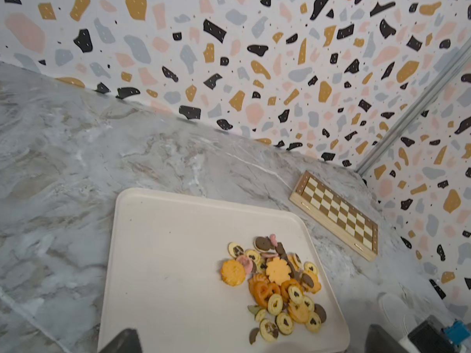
**Question:** Q: how far are the fingertips from the tray near column 166, row 296? Reply in plain English.
**Answer:** Looks like 29.2 cm.

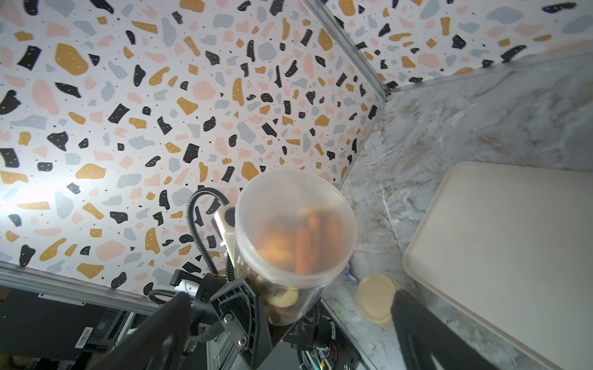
**Question:** Q: how far are the fingertips from the beige lid near column 377, row 287? Reply in plain English.
**Answer:** Looks like 34.7 cm.

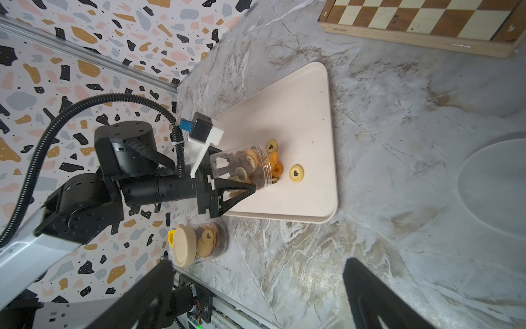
**Question:** Q: how far are the fingertips from the beige lid near column 185, row 239? Reply in plain English.
**Answer:** Looks like 36.6 cm.

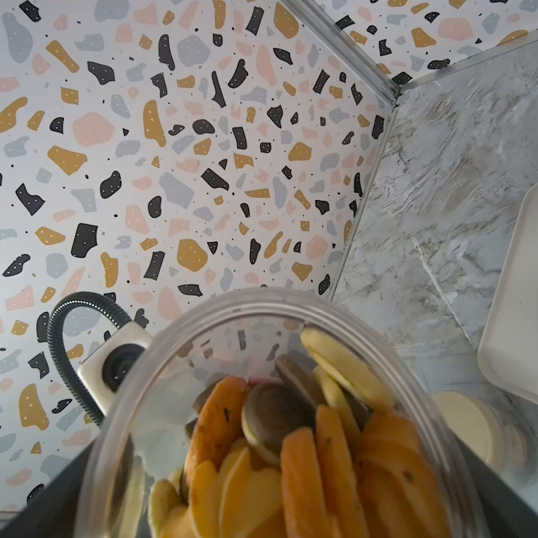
**Question:** Q: how far are the fingertips from the beige lid near column 469, row 417? Reply in plain English.
**Answer:** Looks like 31.7 cm.

